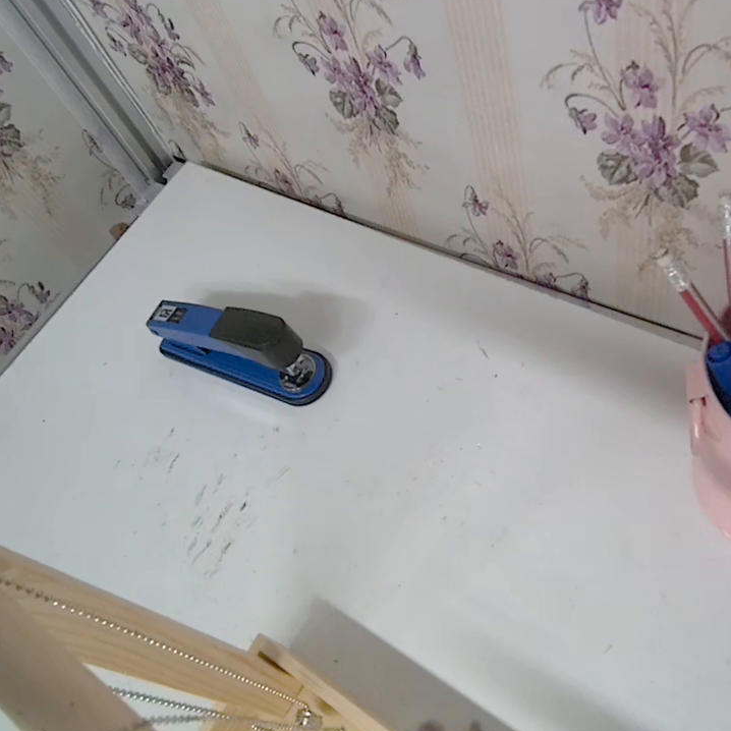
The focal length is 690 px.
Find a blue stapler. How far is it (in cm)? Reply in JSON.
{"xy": [238, 345], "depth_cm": 46.9}
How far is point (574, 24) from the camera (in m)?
0.350
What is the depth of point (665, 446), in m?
0.417
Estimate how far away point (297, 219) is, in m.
0.595
